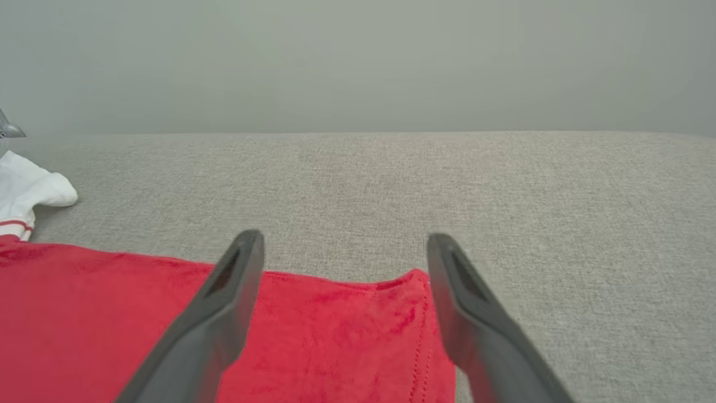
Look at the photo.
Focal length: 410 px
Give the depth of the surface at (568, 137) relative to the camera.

roughly 379 millimeters

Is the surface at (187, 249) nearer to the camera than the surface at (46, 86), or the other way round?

the surface at (187, 249)

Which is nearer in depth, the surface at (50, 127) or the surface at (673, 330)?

the surface at (673, 330)

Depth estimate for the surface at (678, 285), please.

roughly 223 millimeters

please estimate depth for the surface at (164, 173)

roughly 335 millimeters

